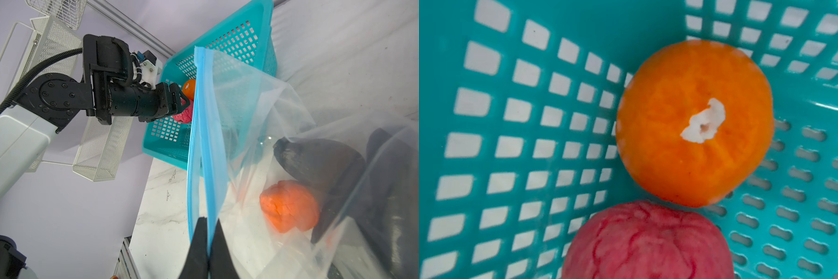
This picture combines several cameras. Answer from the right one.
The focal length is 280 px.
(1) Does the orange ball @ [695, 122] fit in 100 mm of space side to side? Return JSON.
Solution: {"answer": true}
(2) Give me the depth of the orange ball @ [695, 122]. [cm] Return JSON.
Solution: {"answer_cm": 10.1}
